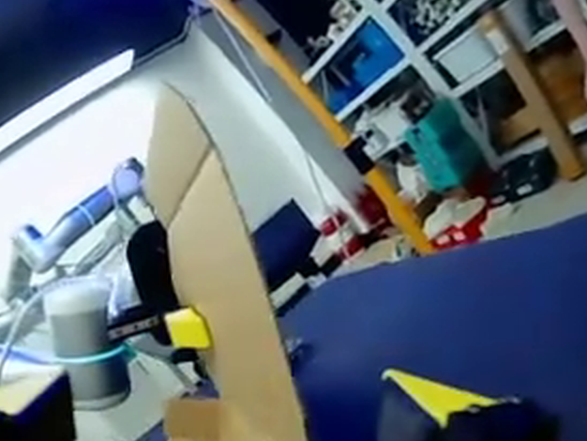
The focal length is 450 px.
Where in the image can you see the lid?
(223, 279)

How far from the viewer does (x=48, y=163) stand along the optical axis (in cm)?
300.7

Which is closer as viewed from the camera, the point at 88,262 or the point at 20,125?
the point at 88,262

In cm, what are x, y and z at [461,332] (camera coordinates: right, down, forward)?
(17.1, 11.1, 41.8)

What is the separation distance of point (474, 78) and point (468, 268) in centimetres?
232.4

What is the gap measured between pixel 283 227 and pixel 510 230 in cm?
133.2

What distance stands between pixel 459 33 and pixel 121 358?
262.3 centimetres

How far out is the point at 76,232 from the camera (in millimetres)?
1302

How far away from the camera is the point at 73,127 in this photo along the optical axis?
3.16 m

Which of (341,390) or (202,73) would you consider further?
(202,73)

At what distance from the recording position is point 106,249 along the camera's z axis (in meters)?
2.21

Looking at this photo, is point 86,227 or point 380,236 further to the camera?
point 380,236

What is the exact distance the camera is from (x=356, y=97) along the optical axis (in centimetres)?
331.1

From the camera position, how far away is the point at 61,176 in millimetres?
3026

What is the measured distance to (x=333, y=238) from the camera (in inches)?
151.48

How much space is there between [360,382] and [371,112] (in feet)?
10.14

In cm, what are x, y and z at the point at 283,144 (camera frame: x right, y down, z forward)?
(-7.6, -65.0, 382.5)

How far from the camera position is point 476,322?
1.359 feet
